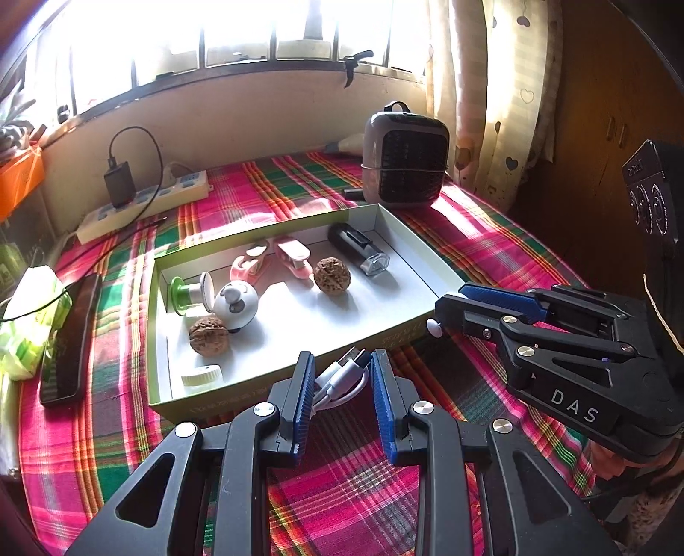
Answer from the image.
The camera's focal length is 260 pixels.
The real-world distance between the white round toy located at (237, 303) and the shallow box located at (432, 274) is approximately 17 centimeters.
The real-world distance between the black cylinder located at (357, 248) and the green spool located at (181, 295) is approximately 16 centimeters.
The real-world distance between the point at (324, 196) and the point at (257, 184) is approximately 12 centimeters.
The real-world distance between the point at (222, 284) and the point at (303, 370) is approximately 16 centimeters.
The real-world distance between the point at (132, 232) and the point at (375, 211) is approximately 35 centimeters.
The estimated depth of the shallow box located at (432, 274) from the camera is 23 centimeters.
